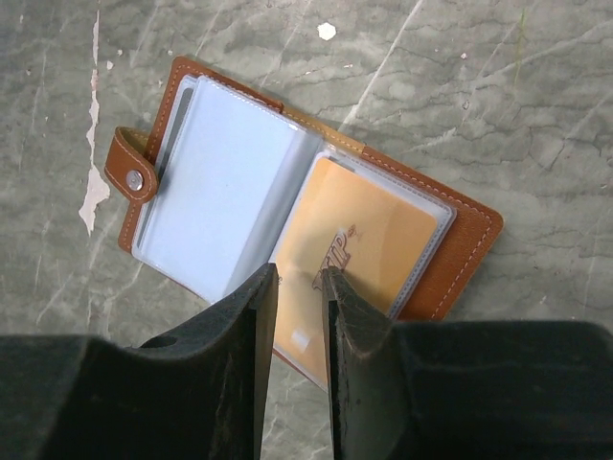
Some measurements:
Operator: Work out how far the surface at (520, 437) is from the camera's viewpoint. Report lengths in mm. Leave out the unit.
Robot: 28
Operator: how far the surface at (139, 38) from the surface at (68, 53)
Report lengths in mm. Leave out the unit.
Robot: 44
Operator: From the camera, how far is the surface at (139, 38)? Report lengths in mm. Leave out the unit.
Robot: 179
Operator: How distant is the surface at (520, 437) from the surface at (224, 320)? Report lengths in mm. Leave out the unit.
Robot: 72
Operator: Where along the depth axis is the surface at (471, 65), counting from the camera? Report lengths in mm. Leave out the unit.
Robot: 143
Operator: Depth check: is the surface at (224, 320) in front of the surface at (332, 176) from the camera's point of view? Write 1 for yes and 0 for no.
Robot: 1
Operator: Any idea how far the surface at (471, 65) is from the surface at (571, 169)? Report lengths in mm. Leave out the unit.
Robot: 54
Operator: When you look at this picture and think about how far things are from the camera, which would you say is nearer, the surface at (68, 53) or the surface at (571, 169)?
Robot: surface at (571, 169)
